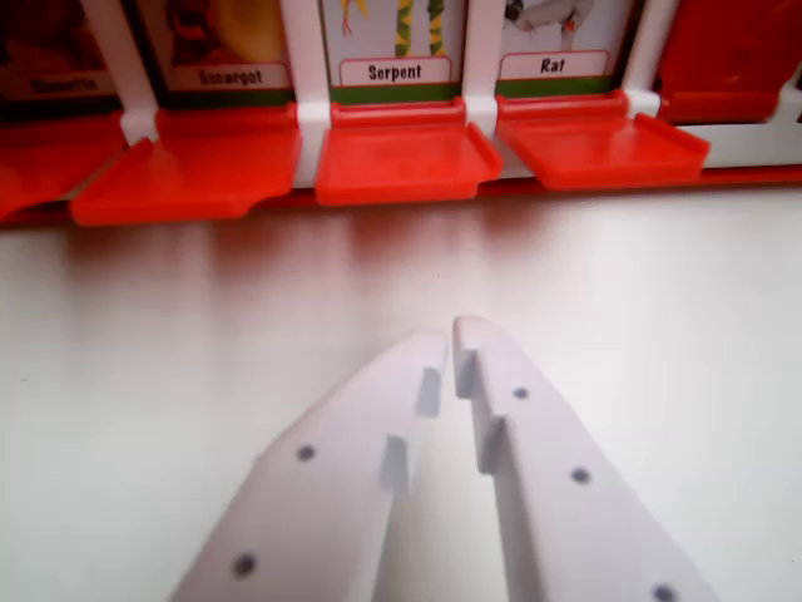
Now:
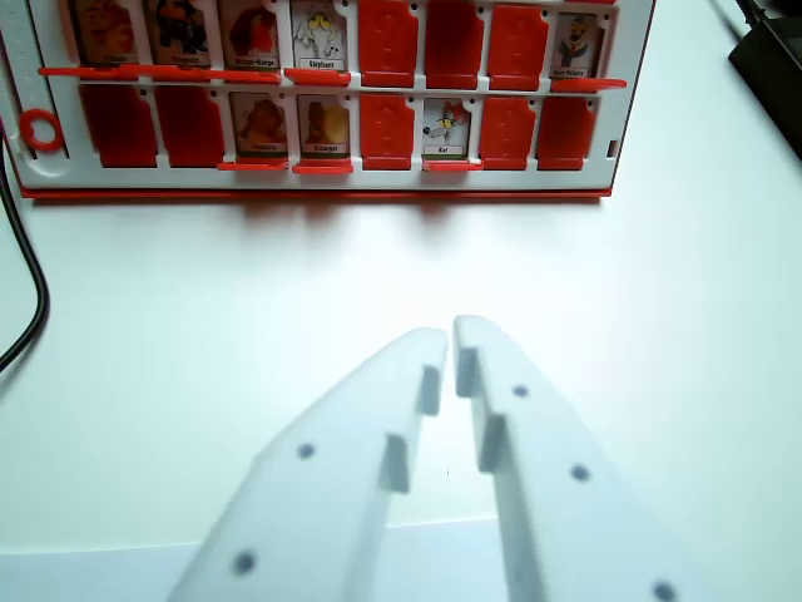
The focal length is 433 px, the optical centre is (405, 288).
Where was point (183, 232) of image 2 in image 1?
out of view
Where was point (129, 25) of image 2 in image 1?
out of view
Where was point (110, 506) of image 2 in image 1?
out of view
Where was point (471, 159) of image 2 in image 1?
[633, 97]
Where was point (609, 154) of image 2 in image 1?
out of view
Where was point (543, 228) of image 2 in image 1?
[765, 256]
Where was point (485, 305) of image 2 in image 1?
[625, 454]
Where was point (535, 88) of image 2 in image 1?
out of view
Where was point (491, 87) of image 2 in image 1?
out of view
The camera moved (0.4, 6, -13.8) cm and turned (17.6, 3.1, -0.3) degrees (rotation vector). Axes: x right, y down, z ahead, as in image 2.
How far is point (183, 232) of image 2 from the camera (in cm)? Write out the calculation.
Match in image 1: out of view, so can't triangulate
Depth by eye: about 22.2 cm
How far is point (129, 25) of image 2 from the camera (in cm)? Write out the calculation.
Match in image 1: out of view, so can't triangulate
Depth by eye: about 19.0 cm
